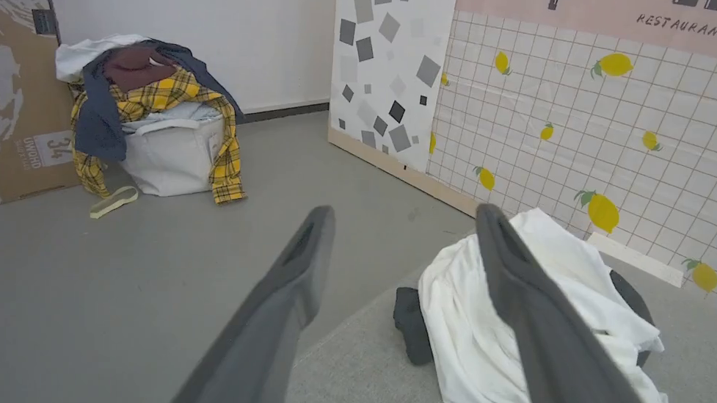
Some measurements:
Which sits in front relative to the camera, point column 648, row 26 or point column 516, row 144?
point column 648, row 26
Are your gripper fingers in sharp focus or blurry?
Blurry
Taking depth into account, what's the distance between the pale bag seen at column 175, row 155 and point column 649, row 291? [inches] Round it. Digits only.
45
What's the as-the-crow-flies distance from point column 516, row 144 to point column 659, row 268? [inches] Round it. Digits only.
18
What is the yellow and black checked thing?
It looks like a plaid shirt or similar garment, draped over a pile of clothes.
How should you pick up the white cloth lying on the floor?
Pinch a raised fold between your fingers and lift slowly so it doesn't snag on what's underneath.
